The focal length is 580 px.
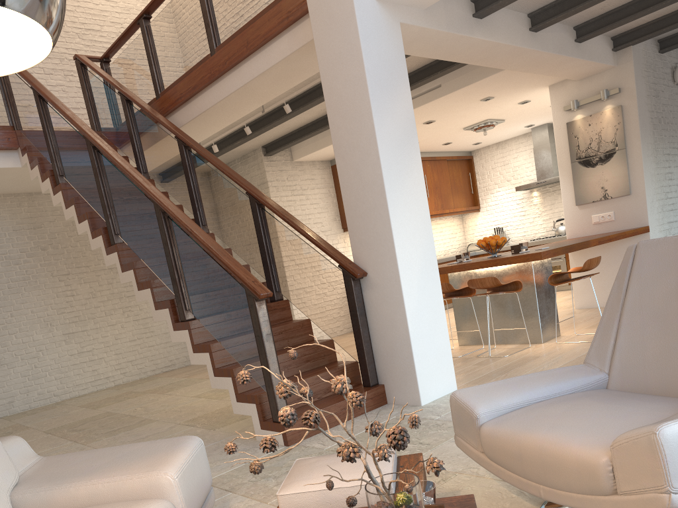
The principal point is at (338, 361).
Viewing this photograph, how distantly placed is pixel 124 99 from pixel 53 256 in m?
2.79

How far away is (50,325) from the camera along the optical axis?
801cm

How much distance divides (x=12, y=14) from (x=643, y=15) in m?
6.33

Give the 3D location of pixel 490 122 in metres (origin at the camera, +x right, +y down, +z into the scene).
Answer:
(2.25, -3.55, 8.57)

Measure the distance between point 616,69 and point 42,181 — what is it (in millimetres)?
6475

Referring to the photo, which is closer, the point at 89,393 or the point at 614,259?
the point at 614,259

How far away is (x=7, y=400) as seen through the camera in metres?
7.66

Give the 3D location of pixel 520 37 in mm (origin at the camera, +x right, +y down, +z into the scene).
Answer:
(1637, -2922, 5199)

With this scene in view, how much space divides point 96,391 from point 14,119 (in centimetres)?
369

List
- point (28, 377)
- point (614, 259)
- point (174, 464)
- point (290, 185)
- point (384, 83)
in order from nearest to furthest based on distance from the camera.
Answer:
point (174, 464) → point (384, 83) → point (614, 259) → point (28, 377) → point (290, 185)

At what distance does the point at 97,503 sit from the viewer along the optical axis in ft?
7.40

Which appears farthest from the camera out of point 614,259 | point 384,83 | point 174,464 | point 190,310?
point 614,259

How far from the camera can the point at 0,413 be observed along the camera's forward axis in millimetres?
7605

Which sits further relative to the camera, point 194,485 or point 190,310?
point 190,310

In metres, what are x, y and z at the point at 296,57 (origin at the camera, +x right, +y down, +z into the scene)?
(-0.35, -2.51, 4.76)

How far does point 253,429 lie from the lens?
4536 millimetres

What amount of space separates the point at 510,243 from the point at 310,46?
24.1 feet

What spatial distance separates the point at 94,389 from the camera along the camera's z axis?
8400 mm

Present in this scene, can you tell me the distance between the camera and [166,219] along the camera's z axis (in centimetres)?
444

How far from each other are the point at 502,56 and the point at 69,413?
20.0 feet

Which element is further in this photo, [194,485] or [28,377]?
[28,377]

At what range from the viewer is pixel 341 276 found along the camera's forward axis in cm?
449

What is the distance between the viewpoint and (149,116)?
6.45 meters
